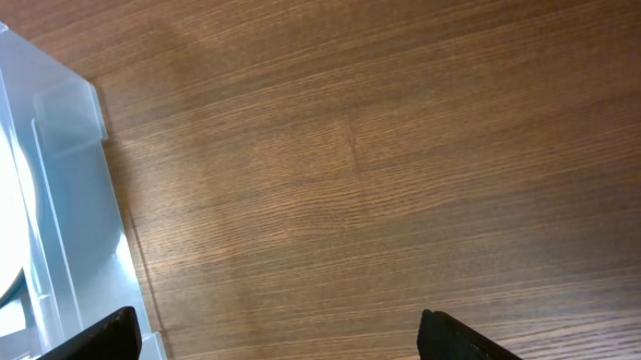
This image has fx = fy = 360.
Query: Along the gripper's pointing direction, would the container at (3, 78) lie beyond a 3 inches advance? Answer yes or no.
Result: Yes
Query: Self-check: in my camera frame, up or down to aim at the container?
Result: Up
Query: Give the lateral move that would center the gripper on the container.
Result: Left by 7.7 inches
